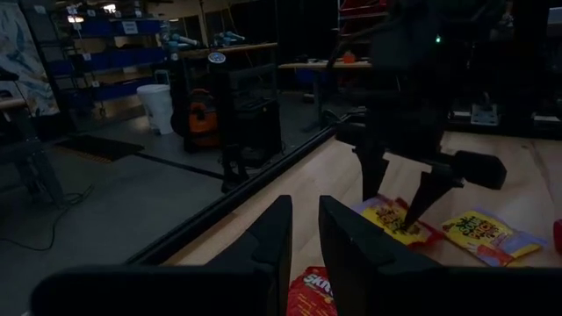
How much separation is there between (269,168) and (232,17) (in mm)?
4739

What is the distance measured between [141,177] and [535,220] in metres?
2.804

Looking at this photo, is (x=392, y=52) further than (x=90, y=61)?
No

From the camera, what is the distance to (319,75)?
11.656ft

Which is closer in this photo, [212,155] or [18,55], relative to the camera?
[212,155]

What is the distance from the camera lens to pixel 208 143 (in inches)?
122.45

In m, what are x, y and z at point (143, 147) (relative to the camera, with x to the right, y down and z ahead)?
(-1.690, -0.166, 3.435)

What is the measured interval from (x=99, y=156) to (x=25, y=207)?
105.5 centimetres

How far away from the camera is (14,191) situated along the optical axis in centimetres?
252.7

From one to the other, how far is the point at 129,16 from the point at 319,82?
11.026ft

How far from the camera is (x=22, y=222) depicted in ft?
6.708

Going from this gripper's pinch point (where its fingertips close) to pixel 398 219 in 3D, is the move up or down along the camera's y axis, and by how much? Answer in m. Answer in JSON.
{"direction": "down", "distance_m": 0.052}

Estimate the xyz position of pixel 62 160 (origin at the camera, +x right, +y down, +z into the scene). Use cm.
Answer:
(-251.2, -0.6, 321.1)

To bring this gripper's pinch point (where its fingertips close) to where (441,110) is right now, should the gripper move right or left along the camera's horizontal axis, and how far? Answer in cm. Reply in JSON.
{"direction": "right", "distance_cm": 15.6}

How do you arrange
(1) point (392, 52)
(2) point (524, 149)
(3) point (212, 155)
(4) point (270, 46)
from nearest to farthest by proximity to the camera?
1. (1) point (392, 52)
2. (2) point (524, 149)
3. (3) point (212, 155)
4. (4) point (270, 46)

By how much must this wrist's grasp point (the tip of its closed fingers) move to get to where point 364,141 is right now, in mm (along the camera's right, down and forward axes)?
(91, -43, 242)

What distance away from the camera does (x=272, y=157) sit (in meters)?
2.754

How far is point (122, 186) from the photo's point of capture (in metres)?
2.487

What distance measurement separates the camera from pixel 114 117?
183.52 inches

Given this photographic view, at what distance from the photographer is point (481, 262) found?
293 millimetres

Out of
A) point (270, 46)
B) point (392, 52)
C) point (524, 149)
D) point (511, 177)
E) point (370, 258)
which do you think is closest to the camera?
point (370, 258)

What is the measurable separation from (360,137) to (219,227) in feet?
0.735

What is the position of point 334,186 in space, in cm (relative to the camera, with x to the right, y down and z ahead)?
(8.4, 4.2, 46.8)

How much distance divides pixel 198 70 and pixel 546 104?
3594 mm

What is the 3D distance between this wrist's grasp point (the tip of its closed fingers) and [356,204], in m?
0.316

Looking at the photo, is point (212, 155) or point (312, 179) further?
point (212, 155)

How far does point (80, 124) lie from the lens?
173.64 inches
